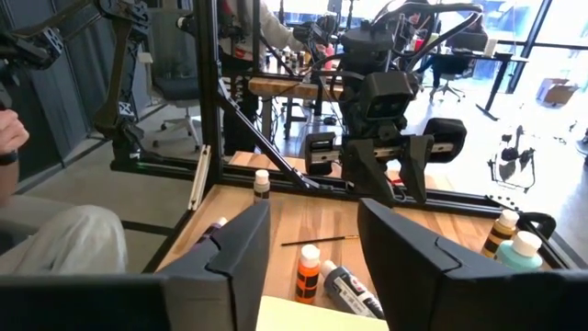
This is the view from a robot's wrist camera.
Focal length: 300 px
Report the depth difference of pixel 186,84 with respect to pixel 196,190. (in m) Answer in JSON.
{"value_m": 1.84}
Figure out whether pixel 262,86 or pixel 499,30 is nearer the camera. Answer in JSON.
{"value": "pixel 262,86"}
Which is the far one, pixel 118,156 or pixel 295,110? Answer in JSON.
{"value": "pixel 295,110"}
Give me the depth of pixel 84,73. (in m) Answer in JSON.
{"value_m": 2.51}
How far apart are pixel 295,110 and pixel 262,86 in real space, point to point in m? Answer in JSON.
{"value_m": 1.50}
